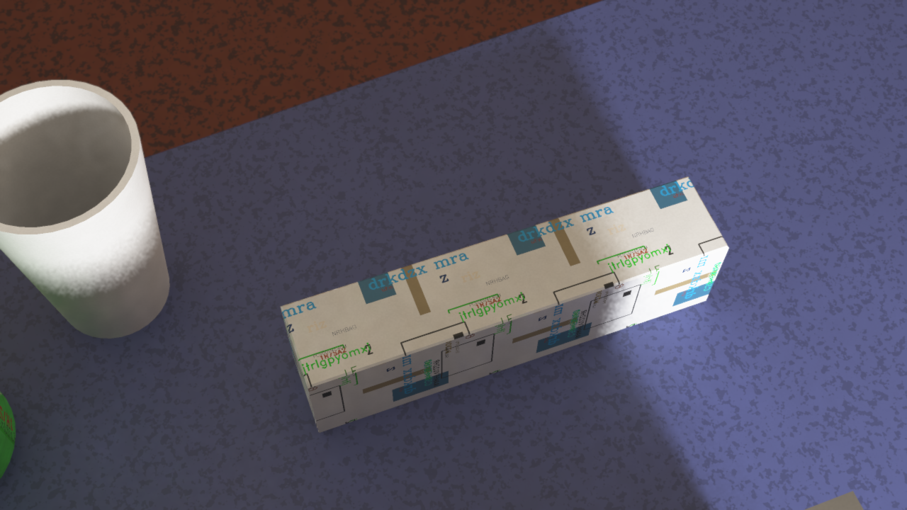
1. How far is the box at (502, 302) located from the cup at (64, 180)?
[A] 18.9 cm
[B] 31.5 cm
A
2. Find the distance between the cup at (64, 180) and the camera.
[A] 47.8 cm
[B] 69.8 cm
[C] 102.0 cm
A
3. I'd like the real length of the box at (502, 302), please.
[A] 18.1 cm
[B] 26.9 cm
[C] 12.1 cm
A
